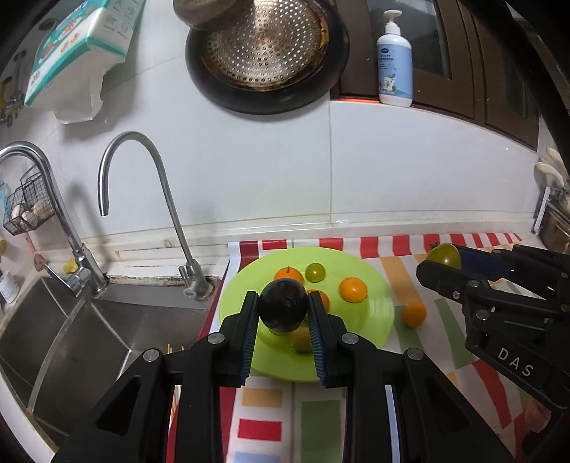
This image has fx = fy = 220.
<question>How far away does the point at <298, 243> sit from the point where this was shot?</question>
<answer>~36.2 centimetres.</answer>
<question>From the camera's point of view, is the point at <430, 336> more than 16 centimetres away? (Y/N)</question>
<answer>Y.</answer>
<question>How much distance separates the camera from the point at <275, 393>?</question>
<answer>~18.0 centimetres.</answer>
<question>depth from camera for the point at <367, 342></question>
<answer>~7.1 centimetres.</answer>
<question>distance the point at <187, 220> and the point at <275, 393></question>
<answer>~31.4 centimetres.</answer>
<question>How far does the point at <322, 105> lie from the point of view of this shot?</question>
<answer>~26.3 centimetres.</answer>
